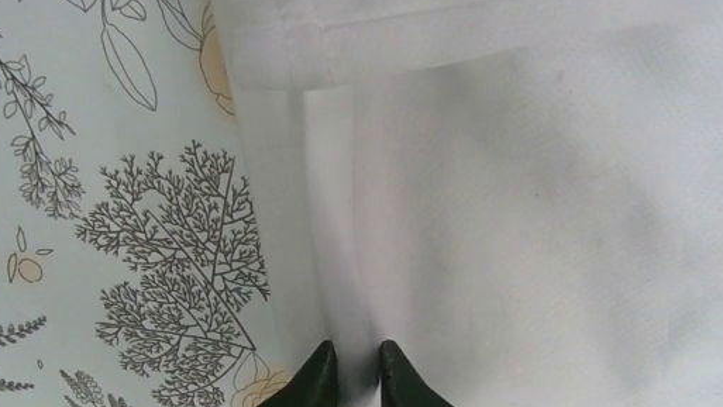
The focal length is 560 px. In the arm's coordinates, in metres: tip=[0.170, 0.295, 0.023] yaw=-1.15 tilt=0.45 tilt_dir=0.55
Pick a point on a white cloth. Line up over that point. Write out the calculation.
White cloth: at (554, 133)
Spot straight below the gripper: (358, 344)
Gap right in the image ≈ 0.044 m
Gap up in the image ≈ 0.058 m
Image right, in the arm's axes = (cos(yaw), sin(yaw)) = (cos(-1.15), sin(-1.15)) = (0.408, -0.913)
Image up, in the arm's axes = (-sin(yaw), cos(yaw)) = (0.913, 0.408)
Move = gap right × image right + gap up × image up = 0.044 × (0.408, -0.913) + 0.058 × (0.913, 0.408) = (0.071, -0.017) m
Target = tip + move = (0.170, 0.295) + (0.071, -0.017) = (0.241, 0.278) m
Length of the move = √(0.071² + (-0.017)²) = 0.073 m
Lined up to begin with (within 0.02 m)? 0.073 ≥ 0.02, so no
